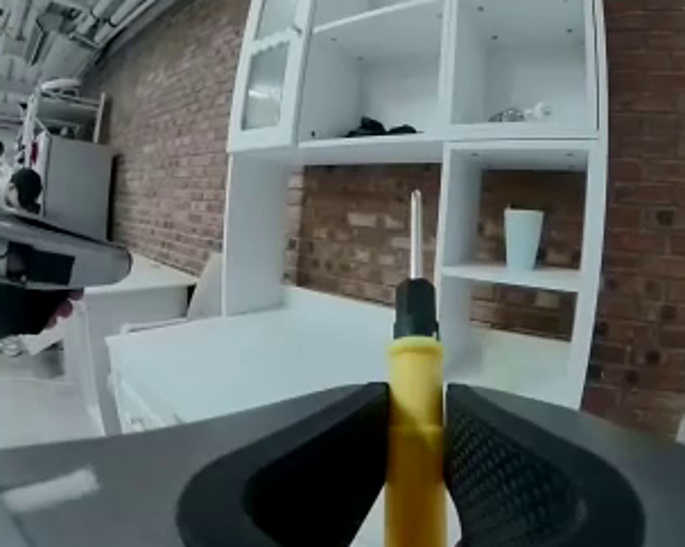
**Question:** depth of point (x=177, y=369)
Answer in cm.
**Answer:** 75.0 cm.

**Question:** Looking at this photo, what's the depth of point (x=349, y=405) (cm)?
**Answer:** 10.2 cm.

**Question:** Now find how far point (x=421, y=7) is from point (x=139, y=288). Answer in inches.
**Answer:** 59.9 in.

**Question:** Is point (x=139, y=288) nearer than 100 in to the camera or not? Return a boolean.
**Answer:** True

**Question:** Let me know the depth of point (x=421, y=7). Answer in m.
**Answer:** 0.612 m.

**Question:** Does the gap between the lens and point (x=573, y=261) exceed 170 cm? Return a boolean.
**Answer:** False

